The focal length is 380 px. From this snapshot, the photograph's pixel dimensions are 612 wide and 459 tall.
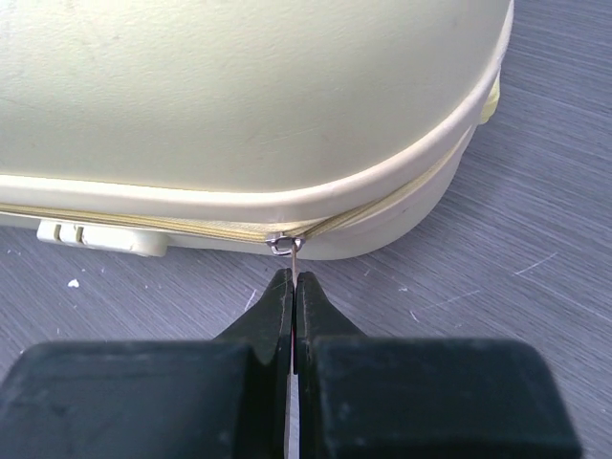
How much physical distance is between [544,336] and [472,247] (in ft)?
0.212

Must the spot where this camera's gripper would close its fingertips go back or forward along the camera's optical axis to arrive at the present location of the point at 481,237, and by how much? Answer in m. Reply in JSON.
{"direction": "forward", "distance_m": 0.093}

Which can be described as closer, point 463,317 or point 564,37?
point 463,317

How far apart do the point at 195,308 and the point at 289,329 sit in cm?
19.6

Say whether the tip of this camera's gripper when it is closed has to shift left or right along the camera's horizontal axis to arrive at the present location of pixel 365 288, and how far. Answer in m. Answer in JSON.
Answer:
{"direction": "right", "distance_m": 0.045}

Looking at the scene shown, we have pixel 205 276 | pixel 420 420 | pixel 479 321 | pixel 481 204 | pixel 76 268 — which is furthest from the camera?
pixel 76 268

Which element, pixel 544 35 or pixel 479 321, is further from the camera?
pixel 544 35

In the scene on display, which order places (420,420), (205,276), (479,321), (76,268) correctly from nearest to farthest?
(420,420), (479,321), (205,276), (76,268)

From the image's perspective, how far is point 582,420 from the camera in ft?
0.652

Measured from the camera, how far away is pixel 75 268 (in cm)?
30.5

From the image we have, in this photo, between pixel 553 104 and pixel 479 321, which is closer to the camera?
pixel 479 321

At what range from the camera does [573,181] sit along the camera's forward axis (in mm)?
242

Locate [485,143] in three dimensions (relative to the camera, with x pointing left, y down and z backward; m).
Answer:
(-0.130, -0.064, -0.263)

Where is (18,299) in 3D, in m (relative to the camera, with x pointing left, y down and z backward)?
(0.234, 0.055, -0.307)

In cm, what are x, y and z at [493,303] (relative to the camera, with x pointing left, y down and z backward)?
(-11.8, 4.3, -22.8)

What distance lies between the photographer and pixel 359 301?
9.68 inches

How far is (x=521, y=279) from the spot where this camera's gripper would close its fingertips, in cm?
15.9

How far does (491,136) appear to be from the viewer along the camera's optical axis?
0.869 feet

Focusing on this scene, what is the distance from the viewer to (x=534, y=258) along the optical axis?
0.231 metres

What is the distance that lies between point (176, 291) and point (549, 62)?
324 millimetres

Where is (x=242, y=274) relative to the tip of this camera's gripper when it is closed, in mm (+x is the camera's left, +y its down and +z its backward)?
(40, 12, -121)

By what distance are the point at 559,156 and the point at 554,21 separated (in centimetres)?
11.9

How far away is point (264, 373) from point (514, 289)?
0.748ft

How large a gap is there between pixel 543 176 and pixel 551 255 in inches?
2.16

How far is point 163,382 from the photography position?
3.2cm

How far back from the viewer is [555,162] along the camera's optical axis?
0.249 meters

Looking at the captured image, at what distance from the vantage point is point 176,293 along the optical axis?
278 millimetres
